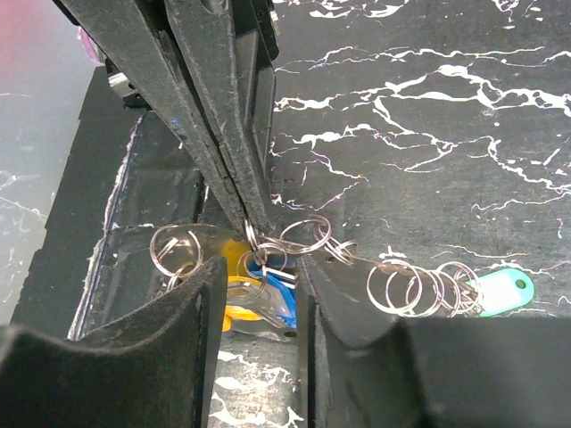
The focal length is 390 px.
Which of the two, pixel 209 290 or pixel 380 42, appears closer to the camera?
pixel 209 290

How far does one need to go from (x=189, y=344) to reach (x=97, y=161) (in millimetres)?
274

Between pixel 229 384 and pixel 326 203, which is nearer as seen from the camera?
pixel 229 384

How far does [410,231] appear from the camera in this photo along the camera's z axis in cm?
25.1

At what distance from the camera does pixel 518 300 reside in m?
0.222

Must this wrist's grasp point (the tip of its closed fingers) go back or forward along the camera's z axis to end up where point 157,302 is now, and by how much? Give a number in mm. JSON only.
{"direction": "back", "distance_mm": 54}

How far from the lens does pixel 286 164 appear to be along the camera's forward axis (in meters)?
0.287

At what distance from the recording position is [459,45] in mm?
312

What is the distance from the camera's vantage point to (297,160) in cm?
28.8

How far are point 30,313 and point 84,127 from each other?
161mm

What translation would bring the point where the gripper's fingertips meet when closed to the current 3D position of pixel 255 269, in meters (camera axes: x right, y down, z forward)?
(-0.002, 0.004, 0.013)

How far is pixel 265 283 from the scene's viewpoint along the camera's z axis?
16.7 centimetres

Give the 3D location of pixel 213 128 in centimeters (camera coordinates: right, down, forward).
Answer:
(-2.3, -2.7, 12.5)

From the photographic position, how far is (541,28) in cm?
30.6

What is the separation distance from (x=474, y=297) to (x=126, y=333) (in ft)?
0.686

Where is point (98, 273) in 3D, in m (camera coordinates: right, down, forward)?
(-0.134, 0.042, 0.272)

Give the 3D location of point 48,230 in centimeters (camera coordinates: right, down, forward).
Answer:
(-18.3, 1.3, 29.3)

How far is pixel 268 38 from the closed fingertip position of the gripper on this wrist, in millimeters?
96

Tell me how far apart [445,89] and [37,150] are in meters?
0.343

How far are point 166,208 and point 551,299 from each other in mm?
257

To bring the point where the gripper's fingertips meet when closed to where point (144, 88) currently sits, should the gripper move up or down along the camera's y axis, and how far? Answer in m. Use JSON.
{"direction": "up", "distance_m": 0.058}

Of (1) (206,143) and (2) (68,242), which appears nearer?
(1) (206,143)

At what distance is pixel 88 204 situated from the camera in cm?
29.7

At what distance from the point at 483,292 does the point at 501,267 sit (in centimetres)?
2.1

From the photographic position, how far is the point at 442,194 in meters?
0.258

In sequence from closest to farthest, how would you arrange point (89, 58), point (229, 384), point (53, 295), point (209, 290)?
point (209, 290), point (229, 384), point (53, 295), point (89, 58)

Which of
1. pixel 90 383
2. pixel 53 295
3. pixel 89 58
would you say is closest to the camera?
pixel 90 383
